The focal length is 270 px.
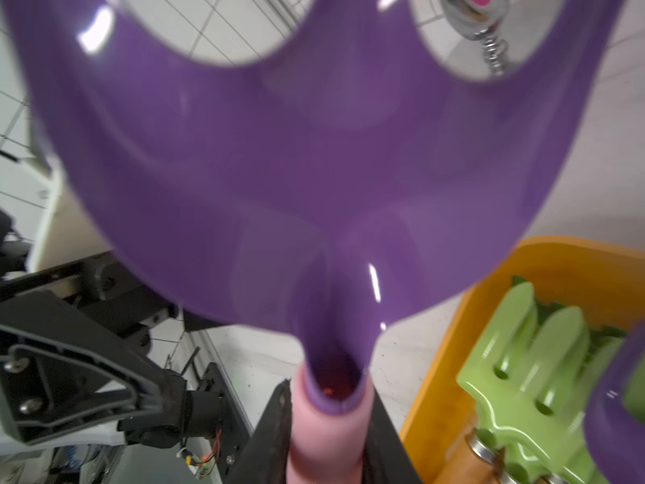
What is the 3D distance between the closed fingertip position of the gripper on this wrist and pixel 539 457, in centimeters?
16.3

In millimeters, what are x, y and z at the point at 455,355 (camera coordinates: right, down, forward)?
(104, 82, 210)

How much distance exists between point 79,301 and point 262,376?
361mm

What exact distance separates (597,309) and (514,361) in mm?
79

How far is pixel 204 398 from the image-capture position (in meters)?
0.446

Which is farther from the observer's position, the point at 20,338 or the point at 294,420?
the point at 20,338

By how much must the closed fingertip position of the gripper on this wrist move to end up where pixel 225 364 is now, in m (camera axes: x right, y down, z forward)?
(-0.187, 0.168, 0.427)

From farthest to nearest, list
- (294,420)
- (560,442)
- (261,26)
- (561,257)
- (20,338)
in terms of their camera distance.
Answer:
1. (261,26)
2. (561,257)
3. (560,442)
4. (20,338)
5. (294,420)

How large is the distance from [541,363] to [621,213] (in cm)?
14.2

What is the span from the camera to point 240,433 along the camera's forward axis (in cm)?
41.6

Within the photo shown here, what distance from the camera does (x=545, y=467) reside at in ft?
0.541

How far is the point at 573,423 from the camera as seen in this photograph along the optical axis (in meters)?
0.159

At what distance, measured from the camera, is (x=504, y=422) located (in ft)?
0.585

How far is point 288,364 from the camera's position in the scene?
411mm

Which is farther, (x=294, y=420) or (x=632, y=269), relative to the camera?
(x=632, y=269)

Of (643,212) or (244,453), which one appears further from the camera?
(643,212)

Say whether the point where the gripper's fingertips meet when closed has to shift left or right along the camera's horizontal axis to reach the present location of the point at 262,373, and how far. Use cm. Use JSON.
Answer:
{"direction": "left", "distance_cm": 10.0}

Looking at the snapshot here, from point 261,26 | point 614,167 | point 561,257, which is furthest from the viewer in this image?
point 261,26

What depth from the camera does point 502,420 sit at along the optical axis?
0.588 ft

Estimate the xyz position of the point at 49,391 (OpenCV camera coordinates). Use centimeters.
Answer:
(-12.3, 6.3, 12.4)

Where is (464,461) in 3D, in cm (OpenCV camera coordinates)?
(10.0, 14.4, 18.9)

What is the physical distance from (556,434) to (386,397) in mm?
156

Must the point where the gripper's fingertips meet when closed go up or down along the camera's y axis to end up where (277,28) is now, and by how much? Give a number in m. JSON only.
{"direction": "up", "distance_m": 0.522}

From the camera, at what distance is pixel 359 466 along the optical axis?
6.5cm

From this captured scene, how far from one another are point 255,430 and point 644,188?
316 millimetres

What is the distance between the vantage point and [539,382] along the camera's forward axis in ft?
0.555

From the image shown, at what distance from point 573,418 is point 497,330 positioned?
0.189 ft
